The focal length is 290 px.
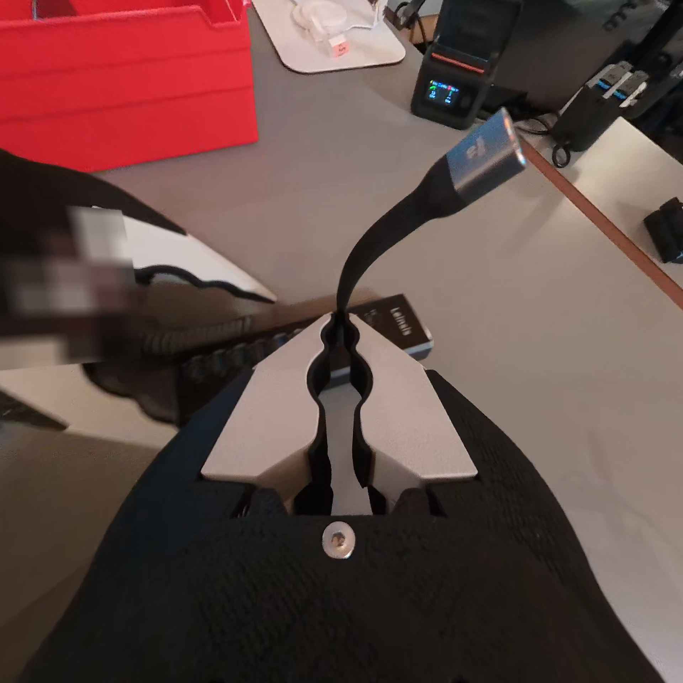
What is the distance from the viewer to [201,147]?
278mm

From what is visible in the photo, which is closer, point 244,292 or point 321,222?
point 244,292

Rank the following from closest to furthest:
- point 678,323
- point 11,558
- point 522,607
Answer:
point 522,607
point 11,558
point 678,323

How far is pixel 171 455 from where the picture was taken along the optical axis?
0.069m

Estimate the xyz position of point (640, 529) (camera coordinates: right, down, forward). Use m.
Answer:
(0.193, 0.122, 0.185)

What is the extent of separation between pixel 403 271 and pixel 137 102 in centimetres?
25.2

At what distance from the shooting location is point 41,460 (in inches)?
6.92

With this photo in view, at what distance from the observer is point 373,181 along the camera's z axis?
292mm

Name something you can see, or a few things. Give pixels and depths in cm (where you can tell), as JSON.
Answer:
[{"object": "white mat", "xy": [370, 54], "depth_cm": 37.4}, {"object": "flat black USB cable", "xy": [373, 240]}, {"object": "small screen", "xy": [443, 92], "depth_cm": 30.7}, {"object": "red box", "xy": [129, 74], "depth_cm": 20.9}]

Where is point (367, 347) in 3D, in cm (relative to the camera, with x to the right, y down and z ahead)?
(1.0, 0.2, 10.8)

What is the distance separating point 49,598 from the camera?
152 millimetres

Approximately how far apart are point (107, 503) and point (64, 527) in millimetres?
23

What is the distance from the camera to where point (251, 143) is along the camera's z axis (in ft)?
0.979

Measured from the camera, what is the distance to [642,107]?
282mm

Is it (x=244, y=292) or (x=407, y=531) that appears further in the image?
(x=244, y=292)

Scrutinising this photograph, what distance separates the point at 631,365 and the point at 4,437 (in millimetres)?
449

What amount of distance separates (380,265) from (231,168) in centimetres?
17.9

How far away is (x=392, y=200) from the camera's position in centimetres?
28.3
